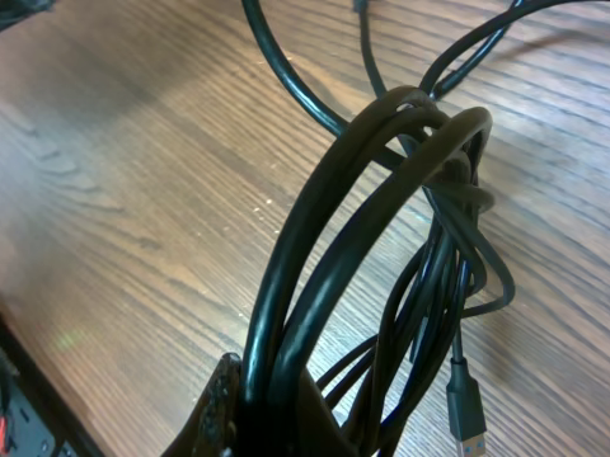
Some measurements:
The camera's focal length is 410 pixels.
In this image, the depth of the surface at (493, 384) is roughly 21.6 cm.
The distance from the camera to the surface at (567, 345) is 20.2 cm.
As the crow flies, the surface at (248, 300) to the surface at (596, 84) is 21.8 cm.
